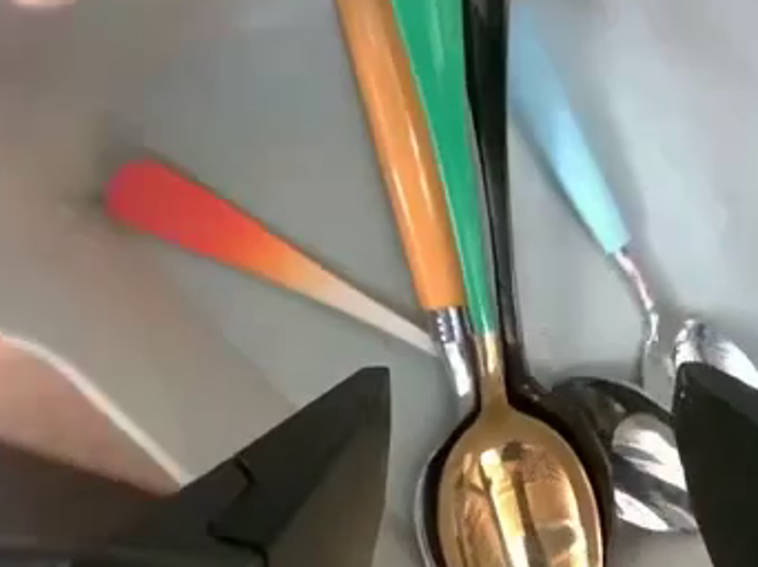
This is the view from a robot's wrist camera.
Q1. Camera's-eye view: which sideways move, right or left, would carry the gripper clear of the red-to-orange handle @ (x=209, y=227)?
A1. Right

Q2. To slide the gold spoon @ (x=510, y=526) until it touches the red-to-orange handle @ (x=209, y=227), which way, right or left, must the gold spoon @ (x=510, y=526) be pushed as seen in the image?
A2. Left

Q3. If I push the pale blue handle @ (x=557, y=162) from its right side, will it move toward the centre or away from the centre of the photo?
A3. Toward the centre

Q4. As the camera sees it, on which side, right or left, is the gold spoon @ (x=510, y=526) free to be touched without a sideways swipe also catching the orange handle @ (x=386, y=127)?
A4. Right

Q5. If the pale blue handle @ (x=557, y=162) and the orange handle @ (x=386, y=127) swapped places, on which side of the orange handle @ (x=386, y=127) would the pale blue handle @ (x=557, y=162) then be in the image, left or right?
A5. Left

